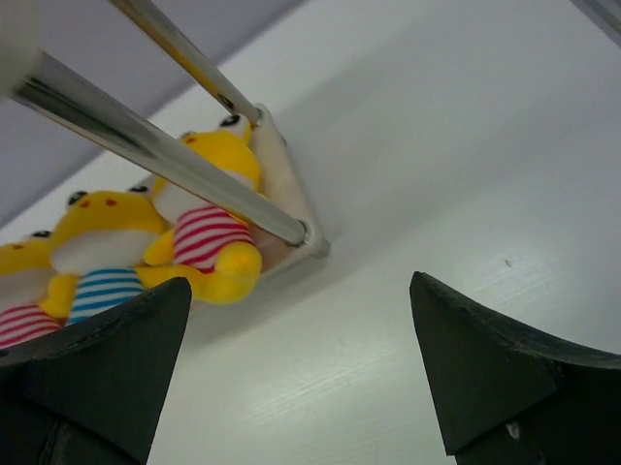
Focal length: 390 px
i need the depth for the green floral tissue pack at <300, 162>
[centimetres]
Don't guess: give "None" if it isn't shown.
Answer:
None
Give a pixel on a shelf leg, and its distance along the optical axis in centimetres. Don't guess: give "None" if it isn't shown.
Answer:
<164, 160>, 21.9 centimeters
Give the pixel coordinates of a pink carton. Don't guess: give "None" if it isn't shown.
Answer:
None
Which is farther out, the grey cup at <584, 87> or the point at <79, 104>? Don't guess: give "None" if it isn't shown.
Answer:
None
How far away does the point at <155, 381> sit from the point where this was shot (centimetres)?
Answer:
11.7 centimeters.
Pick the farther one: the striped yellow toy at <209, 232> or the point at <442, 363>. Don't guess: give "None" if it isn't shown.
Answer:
The striped yellow toy at <209, 232>.
